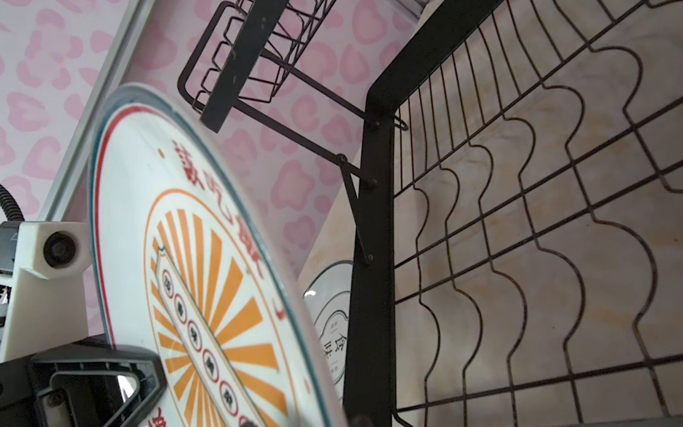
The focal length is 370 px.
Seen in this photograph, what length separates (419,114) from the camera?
468 mm

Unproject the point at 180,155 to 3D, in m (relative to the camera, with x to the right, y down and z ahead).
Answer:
(-0.049, -0.016, 0.106)

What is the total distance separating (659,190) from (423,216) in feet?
0.58

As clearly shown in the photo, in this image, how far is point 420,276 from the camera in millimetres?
342

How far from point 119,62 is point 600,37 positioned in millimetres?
568

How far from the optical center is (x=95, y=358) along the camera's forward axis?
0.544 ft

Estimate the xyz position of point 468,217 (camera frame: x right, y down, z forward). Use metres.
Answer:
(0.105, 0.005, 0.326)

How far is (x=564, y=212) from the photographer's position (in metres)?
0.26

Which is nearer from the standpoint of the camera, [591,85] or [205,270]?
[205,270]

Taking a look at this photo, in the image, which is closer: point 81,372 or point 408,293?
point 81,372

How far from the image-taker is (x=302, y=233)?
0.71 m

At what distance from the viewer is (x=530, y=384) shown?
0.747 ft

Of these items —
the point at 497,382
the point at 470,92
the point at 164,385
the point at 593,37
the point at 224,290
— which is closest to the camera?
the point at 224,290

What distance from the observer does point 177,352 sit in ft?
0.48

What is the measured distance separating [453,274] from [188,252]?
0.794 ft

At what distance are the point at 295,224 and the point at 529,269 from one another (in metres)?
0.49

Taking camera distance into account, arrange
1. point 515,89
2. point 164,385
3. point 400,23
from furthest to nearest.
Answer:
point 400,23
point 515,89
point 164,385

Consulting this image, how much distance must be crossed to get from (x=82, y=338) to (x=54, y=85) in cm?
49.6

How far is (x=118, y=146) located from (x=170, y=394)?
0.346 ft

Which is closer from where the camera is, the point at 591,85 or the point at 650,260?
the point at 650,260

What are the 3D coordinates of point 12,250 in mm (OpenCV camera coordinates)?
(-189, 20, 186)

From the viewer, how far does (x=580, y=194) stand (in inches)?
10.13

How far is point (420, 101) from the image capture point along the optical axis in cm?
47.6
